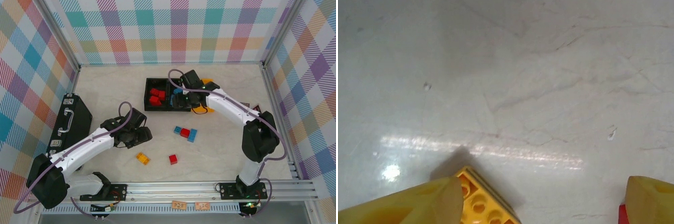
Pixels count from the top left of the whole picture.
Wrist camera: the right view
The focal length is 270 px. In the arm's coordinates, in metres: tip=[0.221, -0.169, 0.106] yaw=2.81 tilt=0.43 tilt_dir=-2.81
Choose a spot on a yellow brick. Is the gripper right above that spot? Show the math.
Yellow brick: pixel (488, 218)
Going straight down, the gripper lands at: (496, 120)
Error right in the picture ≈ -0.012 m
Error up in the picture ≈ -0.058 m
Picture right, in the arm's axes = (cos(yaw), sin(yaw)) = (cos(2.81), sin(2.81)) = (-0.946, 0.326)
Picture up, in the arm's axes = (-sin(yaw), cos(yaw)) = (-0.326, -0.946)
Move = error right × picture right + error up × picture up = -0.012 × (-0.946, 0.326) + (-0.058) × (-0.326, -0.946) = (0.030, 0.051) m
Target = tip + move = (0.221, -0.169) + (0.030, 0.051) = (0.251, -0.118) m
Distance to move = √(0.030² + 0.051²) = 0.059 m
Lined up (within 0.02 m)? 0.059 ≥ 0.02, so no
